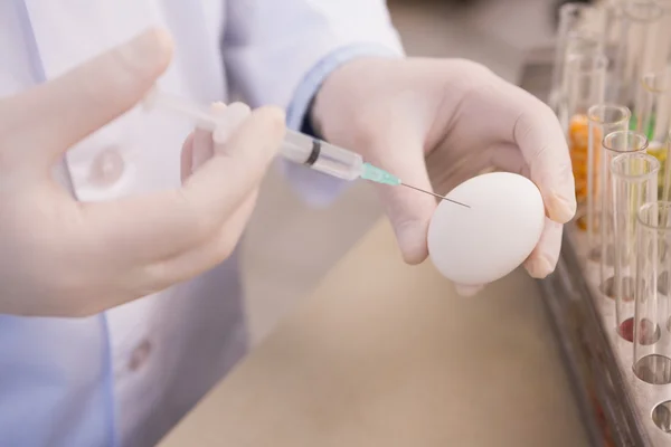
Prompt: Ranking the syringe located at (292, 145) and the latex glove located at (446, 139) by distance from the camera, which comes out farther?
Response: latex glove

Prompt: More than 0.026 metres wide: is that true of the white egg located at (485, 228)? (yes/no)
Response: Yes.

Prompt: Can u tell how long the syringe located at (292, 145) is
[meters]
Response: 0.139

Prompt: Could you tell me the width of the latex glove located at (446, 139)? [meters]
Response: 0.095

